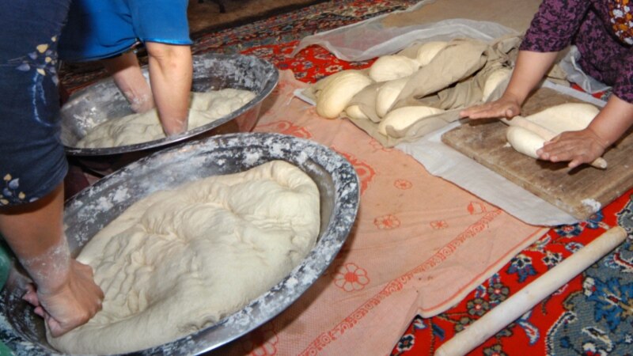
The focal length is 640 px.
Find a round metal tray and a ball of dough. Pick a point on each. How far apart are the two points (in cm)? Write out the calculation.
Round metal tray: at (119, 107), depth ≈ 205.5 cm
Ball of dough: at (406, 117), depth ≈ 188.0 cm
Gap across the image ≈ 90.2 cm
Depth gap = 205.5 - 188.0 = 17.5 cm
Straight-line distance = sqrt(gap across the image^2 + depth gap^2) = sqrt(90.2^2 + 17.5^2) = 91.9 cm
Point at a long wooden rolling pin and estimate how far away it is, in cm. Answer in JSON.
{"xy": [546, 135], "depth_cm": 166.1}
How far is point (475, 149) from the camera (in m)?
1.752
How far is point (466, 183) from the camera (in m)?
1.687
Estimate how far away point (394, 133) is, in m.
1.876
